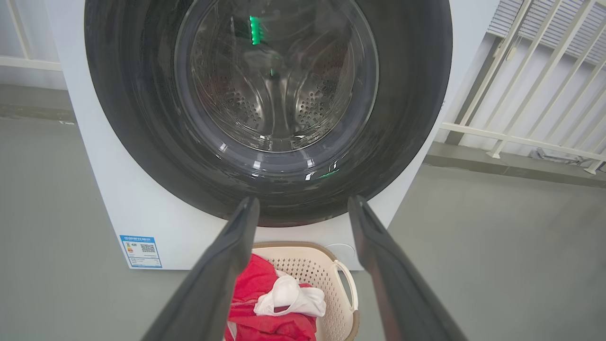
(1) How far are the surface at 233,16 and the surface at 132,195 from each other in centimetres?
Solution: 33cm
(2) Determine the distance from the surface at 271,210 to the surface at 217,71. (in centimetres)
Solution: 25cm
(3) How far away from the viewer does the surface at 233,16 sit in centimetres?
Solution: 31cm
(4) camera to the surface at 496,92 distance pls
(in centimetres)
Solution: 116cm
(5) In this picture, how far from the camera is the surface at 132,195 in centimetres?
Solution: 38cm
